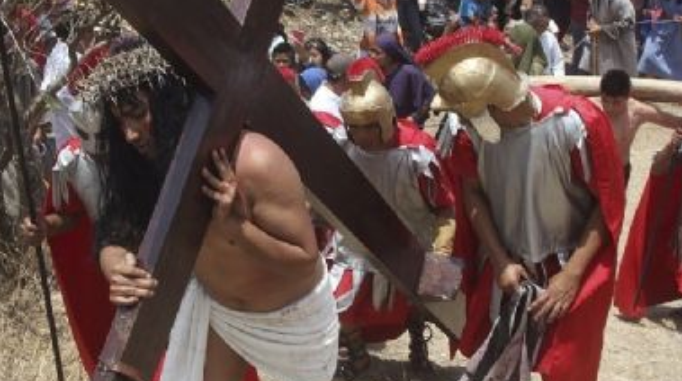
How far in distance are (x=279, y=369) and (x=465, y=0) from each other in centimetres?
870

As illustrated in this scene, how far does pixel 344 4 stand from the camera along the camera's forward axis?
13679mm

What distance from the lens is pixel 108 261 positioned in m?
3.23

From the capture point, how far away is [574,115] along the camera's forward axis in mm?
4322

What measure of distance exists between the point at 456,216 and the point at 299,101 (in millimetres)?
1490

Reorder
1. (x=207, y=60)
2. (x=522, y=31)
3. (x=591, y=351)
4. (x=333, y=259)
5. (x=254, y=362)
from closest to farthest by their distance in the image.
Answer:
1. (x=207, y=60)
2. (x=254, y=362)
3. (x=591, y=351)
4. (x=333, y=259)
5. (x=522, y=31)

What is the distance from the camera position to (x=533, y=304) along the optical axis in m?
4.44

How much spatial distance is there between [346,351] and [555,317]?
134 cm

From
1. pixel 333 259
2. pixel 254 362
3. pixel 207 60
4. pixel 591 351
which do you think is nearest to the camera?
pixel 207 60

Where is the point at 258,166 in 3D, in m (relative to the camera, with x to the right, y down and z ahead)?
(-0.24, -0.07, 3.29)

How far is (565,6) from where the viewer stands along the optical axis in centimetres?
1239

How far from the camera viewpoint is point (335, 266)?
5.44m

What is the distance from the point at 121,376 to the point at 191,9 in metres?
0.96

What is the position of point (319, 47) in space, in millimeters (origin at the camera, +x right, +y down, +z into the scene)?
(-181, -1187, 9292)

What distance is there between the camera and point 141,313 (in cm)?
291

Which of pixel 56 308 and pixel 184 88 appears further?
pixel 56 308

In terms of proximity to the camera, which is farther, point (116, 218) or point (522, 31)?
point (522, 31)

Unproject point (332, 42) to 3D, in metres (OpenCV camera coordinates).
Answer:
(-0.10, -1.64, 12.38)

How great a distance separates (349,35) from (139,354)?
33.0 feet

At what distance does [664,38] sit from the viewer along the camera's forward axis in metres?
11.0

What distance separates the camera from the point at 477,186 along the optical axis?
4.57m

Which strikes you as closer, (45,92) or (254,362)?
(254,362)

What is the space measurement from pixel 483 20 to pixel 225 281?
25.6 feet
